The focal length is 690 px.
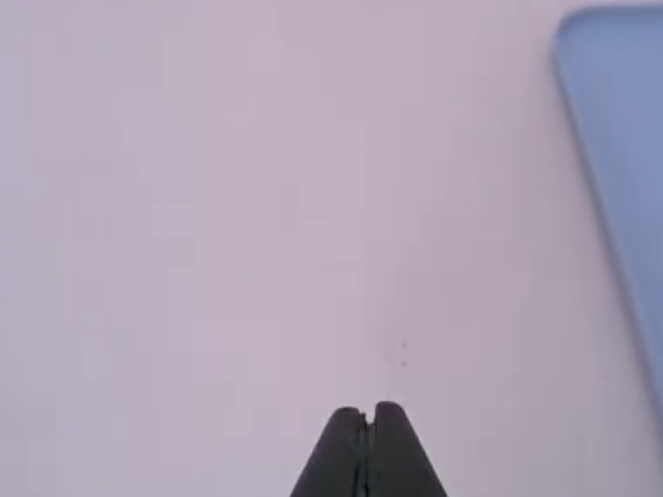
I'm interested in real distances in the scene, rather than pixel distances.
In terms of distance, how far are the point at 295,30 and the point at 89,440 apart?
24.8cm

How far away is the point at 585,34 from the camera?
37.1 centimetres

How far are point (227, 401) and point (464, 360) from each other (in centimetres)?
9.2

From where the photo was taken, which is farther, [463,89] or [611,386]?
[463,89]

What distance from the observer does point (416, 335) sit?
0.901ft

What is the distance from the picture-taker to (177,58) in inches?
15.15

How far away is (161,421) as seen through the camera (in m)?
0.262

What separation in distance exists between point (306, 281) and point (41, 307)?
11.1cm

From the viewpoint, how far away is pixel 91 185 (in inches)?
13.06

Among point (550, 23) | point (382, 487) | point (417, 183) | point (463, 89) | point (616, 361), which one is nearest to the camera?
point (382, 487)

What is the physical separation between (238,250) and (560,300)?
13.9cm

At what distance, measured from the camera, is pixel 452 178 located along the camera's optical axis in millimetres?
321

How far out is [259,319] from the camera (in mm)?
284

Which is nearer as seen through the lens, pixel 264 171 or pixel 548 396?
pixel 548 396

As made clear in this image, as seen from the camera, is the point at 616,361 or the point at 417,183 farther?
the point at 417,183

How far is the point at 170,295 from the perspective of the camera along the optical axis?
0.293 metres

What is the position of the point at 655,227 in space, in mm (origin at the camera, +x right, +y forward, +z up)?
(143, 295, 9)

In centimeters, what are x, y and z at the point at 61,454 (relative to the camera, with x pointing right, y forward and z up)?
(-9.7, 25.7, -7.4)

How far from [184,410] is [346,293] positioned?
78 mm

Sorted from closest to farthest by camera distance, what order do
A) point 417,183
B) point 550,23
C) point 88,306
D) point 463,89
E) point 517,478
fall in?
point 517,478
point 88,306
point 417,183
point 463,89
point 550,23

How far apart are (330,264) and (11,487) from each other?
143 mm

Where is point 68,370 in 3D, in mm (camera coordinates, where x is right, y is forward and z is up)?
(-102, 276, -47)

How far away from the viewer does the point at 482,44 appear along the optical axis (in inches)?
14.85
